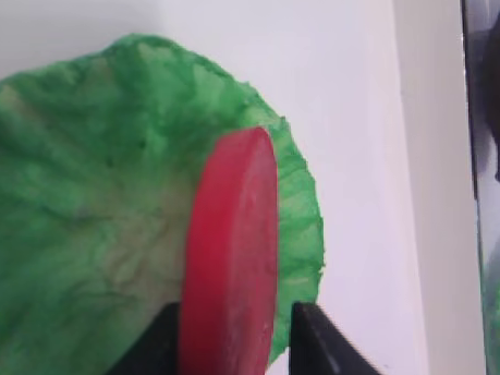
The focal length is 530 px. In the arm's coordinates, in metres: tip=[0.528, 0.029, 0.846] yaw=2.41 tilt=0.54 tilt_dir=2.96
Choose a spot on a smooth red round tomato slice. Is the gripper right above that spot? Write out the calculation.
Smooth red round tomato slice: at (226, 313)
Where the gripper would land: (182, 285)
Gap right in the picture ≈ -0.018 m, after correcting for the viewing angle (in raw pixels, the point is right of the landing spot)
Gap up in the picture ≈ 0.012 m, after correcting for the viewing angle (in raw pixels, the point is below the landing spot)
Picture right, in the arm's axes = (cos(yaw), sin(yaw)) = (cos(2.41), sin(2.41)) = (-0.744, 0.668)
Picture up, in the arm's axes = (-sin(yaw), cos(yaw)) = (-0.668, -0.744)
Move = gap right × picture right + gap up × picture up = -0.018 × (-0.744, 0.668) + 0.012 × (-0.668, -0.744) = (0.005, -0.021) m
Target = tip + move = (0.528, 0.029) + (0.005, -0.021) = (0.533, 0.008) m
Length of the move = √(0.005² + (-0.021)²) = 0.022 m
Lined up (within 0.02 m)? 0.022 ≥ 0.02, so no
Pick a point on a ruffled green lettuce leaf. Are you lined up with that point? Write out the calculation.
Ruffled green lettuce leaf: at (53, 257)
Where the gripper would land: (182, 285)
Gap right in the picture ≈ -0.035 m
Gap up in the picture ≈ 0.012 m
Picture right, in the arm's axes = (cos(yaw), sin(yaw)) = (cos(2.41), sin(2.41)) = (-0.744, 0.668)
Picture up, in the arm's axes = (-sin(yaw), cos(yaw)) = (-0.668, -0.744)
Move = gap right × picture right + gap up × picture up = -0.035 × (-0.744, 0.668) + 0.012 × (-0.668, -0.744) = (0.018, -0.032) m
Target = tip + move = (0.528, 0.029) + (0.018, -0.032) = (0.546, -0.003) m
Length of the move = √(0.018² + (-0.032)²) = 0.037 m
Lined up (within 0.02 m)? 0.037 ≥ 0.02, so no
